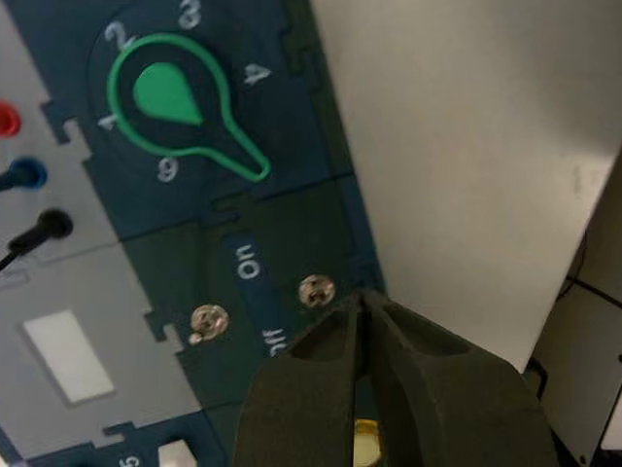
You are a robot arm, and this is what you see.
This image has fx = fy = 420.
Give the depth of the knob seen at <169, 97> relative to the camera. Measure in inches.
Approximately 6.0 in.
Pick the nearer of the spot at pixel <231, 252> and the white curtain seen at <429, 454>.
The camera can't see the white curtain from here.
